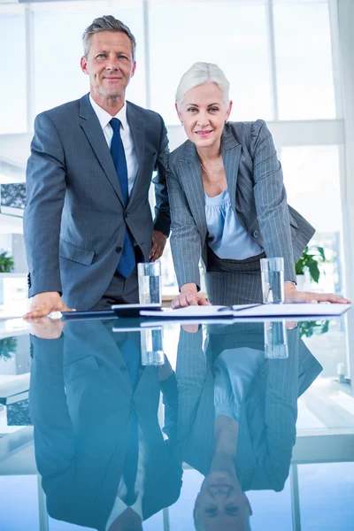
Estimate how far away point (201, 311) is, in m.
1.229
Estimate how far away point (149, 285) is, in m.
1.493
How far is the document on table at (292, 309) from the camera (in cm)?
122.9
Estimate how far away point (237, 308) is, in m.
1.220
